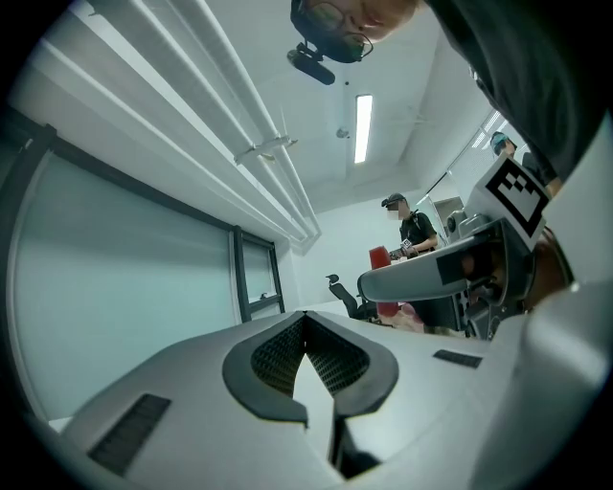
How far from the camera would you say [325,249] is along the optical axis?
10.309ft

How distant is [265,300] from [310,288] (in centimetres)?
144.9

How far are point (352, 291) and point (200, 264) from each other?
8.847ft

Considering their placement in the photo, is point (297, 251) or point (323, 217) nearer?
point (297, 251)

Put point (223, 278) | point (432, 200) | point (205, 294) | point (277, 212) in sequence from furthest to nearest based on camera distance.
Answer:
point (432, 200) > point (277, 212) > point (223, 278) > point (205, 294)

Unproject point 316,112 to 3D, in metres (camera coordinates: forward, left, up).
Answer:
(1.681, -0.136, 1.935)

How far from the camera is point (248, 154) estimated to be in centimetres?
84.7

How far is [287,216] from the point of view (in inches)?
84.46

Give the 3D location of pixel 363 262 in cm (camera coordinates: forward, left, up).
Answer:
(289.5, -117.8, -39.9)

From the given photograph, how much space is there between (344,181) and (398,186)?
1.349m

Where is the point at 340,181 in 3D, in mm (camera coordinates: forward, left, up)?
(3362, -822, 1552)

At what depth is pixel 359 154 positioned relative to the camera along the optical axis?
2045mm

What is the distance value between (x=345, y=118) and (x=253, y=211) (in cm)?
207.0

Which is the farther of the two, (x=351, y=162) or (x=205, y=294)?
(x=351, y=162)

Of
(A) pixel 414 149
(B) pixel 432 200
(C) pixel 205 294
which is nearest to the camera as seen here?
(C) pixel 205 294

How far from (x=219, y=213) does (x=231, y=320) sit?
0.991 meters

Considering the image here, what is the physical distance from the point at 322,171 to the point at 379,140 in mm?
1382

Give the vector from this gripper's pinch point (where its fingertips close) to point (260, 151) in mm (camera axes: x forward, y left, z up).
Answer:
(734, 324, 671)

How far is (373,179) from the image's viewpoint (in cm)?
318.4

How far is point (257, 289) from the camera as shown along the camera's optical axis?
5.704 ft

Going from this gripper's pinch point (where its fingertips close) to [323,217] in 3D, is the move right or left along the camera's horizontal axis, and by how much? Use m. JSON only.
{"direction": "right", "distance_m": 0.361}

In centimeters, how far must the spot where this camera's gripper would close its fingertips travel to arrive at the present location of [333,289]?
235.2

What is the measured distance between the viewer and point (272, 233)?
1948 millimetres

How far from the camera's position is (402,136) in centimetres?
223.0

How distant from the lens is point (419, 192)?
2.868 m

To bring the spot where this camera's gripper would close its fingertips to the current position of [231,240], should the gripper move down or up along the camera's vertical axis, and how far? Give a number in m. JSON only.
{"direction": "up", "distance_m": 0.086}

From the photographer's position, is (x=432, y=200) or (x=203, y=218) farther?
(x=432, y=200)
